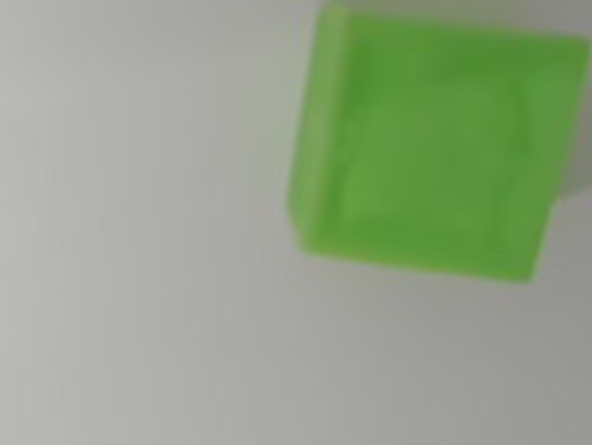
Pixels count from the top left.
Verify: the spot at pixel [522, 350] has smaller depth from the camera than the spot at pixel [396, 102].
No.
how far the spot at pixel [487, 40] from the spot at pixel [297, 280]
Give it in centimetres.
The distance is about 9.3 cm.
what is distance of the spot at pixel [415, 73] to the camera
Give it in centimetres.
Around 23.8 cm.
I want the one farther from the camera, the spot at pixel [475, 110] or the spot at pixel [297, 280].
The spot at pixel [297, 280] is more distant.
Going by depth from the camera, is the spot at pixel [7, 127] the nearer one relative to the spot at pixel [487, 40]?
No.
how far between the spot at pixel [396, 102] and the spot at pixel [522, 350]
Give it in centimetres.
Looks like 10.5 cm.
